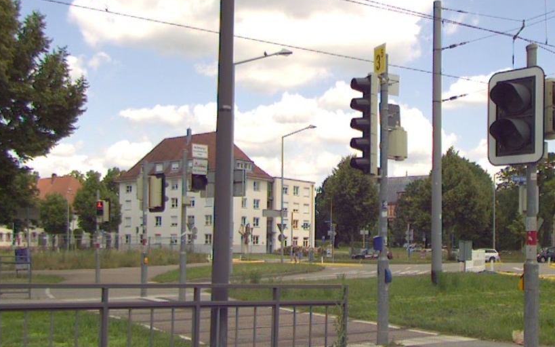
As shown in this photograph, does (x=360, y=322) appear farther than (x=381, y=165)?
Yes

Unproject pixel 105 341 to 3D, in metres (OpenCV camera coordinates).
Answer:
(-2.29, 2.15, 8.81)

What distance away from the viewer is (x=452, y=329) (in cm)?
1041

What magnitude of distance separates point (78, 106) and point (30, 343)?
63.7ft

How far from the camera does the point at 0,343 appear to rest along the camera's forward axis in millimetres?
8693

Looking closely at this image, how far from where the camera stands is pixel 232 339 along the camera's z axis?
923cm

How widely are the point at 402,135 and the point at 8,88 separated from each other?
20.3 metres

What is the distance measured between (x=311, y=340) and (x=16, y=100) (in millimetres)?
21692

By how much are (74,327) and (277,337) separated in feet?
10.2

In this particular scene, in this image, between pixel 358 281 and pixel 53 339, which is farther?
pixel 358 281

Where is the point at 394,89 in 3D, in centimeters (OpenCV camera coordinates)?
(177, -121, 1011)

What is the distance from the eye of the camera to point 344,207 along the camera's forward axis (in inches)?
3117

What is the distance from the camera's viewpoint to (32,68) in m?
26.6

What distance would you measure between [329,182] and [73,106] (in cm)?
5307

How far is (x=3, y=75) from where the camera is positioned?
1008 inches

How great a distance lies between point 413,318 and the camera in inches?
455

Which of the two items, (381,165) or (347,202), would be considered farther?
(347,202)

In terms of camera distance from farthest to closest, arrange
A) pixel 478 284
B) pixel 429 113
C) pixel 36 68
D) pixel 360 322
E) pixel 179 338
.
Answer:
pixel 36 68 > pixel 429 113 > pixel 478 284 > pixel 360 322 > pixel 179 338

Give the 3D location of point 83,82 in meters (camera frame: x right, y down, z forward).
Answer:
(-7.48, -3.37, 26.54)

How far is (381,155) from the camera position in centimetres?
952

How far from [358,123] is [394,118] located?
90 cm

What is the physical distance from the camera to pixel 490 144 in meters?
7.32

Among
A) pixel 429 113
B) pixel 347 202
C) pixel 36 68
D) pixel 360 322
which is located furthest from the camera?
pixel 347 202
